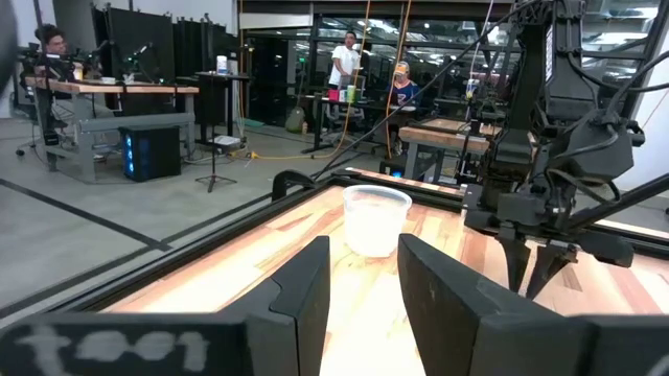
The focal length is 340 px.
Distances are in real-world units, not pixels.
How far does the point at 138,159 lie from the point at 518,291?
3207mm

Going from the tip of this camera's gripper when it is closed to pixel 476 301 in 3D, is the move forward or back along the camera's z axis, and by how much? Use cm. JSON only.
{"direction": "back", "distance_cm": 4.5}

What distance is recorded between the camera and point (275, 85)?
501.5 centimetres

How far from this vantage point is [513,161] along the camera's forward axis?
627 millimetres

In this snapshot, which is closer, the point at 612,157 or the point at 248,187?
the point at 612,157

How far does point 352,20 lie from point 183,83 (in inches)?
93.68

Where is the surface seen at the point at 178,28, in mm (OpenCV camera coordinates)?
(-1631, -1669, 3448)

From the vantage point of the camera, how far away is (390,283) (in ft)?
1.464

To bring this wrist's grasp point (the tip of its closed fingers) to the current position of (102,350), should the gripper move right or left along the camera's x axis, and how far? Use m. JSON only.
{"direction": "left", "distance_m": 0.035}

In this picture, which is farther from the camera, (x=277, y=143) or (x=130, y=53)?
(x=277, y=143)

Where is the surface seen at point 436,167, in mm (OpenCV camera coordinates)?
(684, -161, 2333)

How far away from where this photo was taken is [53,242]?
6.436ft

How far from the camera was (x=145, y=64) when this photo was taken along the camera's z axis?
3.040 m

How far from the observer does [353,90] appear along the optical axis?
12.762 ft

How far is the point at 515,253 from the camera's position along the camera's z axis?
0.440m

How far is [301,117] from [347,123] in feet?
3.183

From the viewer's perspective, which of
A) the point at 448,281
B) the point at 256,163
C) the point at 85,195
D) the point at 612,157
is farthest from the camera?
the point at 256,163

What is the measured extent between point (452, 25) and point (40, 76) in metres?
4.218

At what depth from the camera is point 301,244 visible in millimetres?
525

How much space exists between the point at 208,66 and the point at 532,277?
3679mm

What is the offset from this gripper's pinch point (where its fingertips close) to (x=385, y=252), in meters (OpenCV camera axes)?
(0.062, 0.073, 0.401)

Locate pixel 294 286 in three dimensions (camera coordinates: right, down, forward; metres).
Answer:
(-0.009, 0.020, 0.071)

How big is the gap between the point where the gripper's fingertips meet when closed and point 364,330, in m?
0.280

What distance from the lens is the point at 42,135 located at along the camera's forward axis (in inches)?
123.36

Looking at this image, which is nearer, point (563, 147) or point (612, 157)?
point (612, 157)

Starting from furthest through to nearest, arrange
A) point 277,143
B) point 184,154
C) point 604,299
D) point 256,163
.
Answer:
point 277,143, point 256,163, point 184,154, point 604,299

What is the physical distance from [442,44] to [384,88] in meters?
0.883
